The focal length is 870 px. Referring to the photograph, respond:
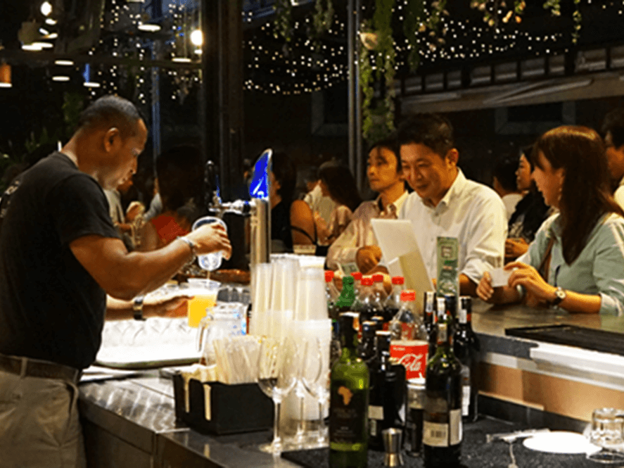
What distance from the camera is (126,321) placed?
127 inches

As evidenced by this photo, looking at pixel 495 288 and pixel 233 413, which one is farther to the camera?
pixel 495 288

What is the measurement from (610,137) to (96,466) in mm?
2953

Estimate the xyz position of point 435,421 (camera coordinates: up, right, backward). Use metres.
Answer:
(-0.39, 0.26, -1.80)

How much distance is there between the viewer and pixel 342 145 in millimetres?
10554

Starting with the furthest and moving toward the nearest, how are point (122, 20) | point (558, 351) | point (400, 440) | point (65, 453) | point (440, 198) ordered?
1. point (122, 20)
2. point (440, 198)
3. point (65, 453)
4. point (558, 351)
5. point (400, 440)

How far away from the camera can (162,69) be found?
577 centimetres

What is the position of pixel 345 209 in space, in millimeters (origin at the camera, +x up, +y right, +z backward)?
(170, 232, -6012)

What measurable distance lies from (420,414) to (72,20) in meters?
4.42

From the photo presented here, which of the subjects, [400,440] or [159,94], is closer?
[400,440]

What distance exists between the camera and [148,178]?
6031 mm

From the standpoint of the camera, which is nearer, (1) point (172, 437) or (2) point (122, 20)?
(1) point (172, 437)

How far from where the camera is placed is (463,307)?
2.16 metres

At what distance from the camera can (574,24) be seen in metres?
8.85

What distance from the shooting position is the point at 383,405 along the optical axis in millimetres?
1945

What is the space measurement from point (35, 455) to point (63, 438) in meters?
0.10

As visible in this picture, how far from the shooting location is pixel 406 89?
1086cm

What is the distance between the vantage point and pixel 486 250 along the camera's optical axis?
12.0 ft

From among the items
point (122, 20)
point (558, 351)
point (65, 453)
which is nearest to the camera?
point (558, 351)

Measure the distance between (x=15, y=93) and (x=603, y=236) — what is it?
3.87 metres

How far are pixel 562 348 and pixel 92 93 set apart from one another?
4.24m

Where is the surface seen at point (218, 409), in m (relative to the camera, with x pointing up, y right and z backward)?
(-0.42, -0.23, -2.10)

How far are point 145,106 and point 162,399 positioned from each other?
3.63m
